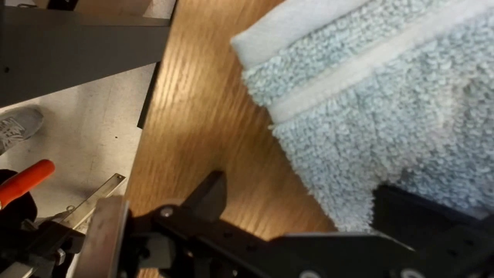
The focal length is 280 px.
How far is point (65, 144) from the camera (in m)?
1.01
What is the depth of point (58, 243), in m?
0.27
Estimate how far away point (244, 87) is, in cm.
13.3
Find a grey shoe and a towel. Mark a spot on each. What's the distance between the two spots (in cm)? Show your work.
Grey shoe: pixel (21, 121), depth ≈ 89.0 cm
Towel: pixel (373, 87), depth ≈ 11.9 cm
Gap across the image ≈ 76.6 cm
Depth gap = 89.0 - 11.9 = 77.1 cm
Total distance = sqrt(gap across the image^2 + depth gap^2) = sqrt(76.6^2 + 77.1^2) = 108.7 cm
